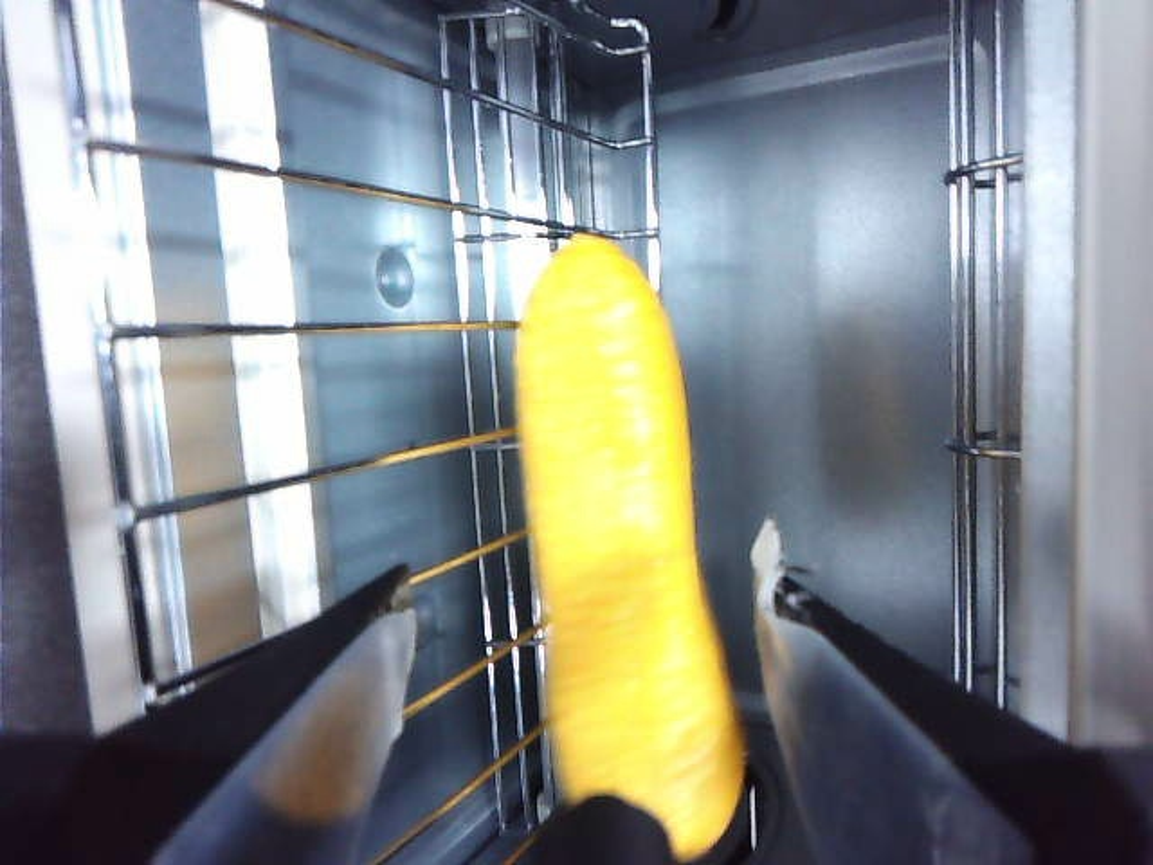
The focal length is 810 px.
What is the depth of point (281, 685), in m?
0.09
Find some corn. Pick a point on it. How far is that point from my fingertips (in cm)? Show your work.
Where the fingertips would meet: pixel (590, 586), depth ≈ 13.4 cm
Corn: pixel (622, 575), depth ≈ 12.8 cm
Forward = object depth − fingertip depth = 12.8 − 13.4 = -0.6 cm
Right of the fingertips ≈ 0.5 cm
Down from the fingertips ≈ -0.3 cm
Distance = √(forward² + right² + down²) = √((-0.6)² + 0.5² + (-0.3)²) = 0.8 cm
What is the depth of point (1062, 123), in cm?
12.6
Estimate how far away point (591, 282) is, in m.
0.12
